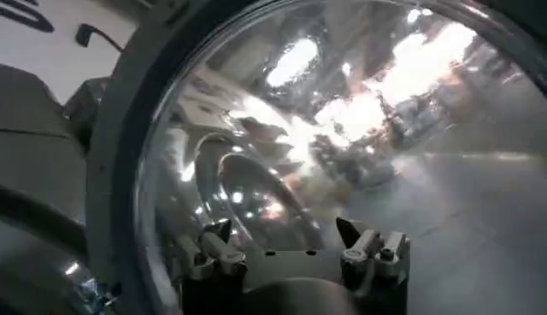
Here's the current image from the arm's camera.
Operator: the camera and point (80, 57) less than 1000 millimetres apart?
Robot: No.
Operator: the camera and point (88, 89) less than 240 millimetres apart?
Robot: No.
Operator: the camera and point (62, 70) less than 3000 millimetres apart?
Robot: Yes.
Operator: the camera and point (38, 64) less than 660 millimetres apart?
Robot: No.
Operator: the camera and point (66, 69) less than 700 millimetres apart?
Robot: No.
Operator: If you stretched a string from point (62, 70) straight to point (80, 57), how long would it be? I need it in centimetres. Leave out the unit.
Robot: 20.4
